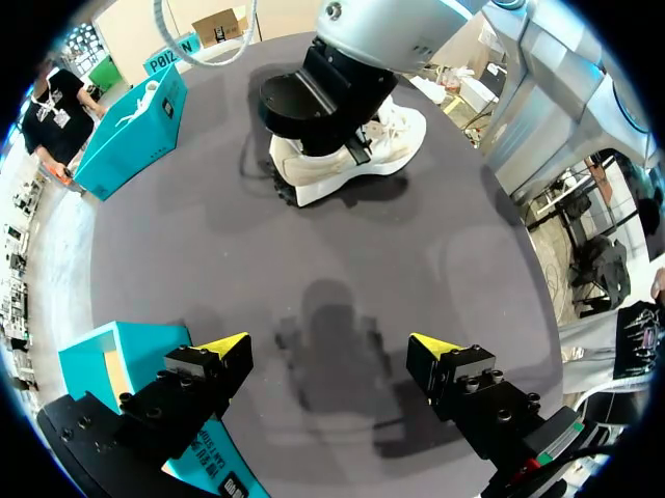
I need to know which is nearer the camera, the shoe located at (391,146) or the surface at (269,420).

The surface at (269,420).

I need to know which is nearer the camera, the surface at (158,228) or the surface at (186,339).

The surface at (186,339).

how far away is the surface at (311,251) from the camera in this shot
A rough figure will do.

0.31 metres.

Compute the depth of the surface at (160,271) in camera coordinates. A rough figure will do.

0.30 metres.

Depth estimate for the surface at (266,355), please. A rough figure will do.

0.26 metres.

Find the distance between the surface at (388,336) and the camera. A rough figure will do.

0.27 metres.

